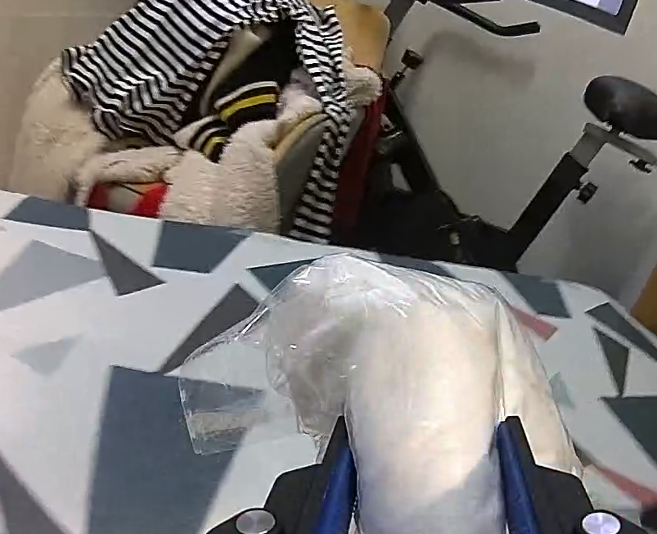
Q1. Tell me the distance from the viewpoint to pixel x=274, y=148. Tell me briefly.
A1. Approximately 71.9 cm.

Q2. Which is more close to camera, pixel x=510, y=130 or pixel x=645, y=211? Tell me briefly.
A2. Pixel x=645, y=211 is nearer the lens.

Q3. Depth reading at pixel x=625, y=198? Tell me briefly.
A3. About 114.7 cm from the camera.

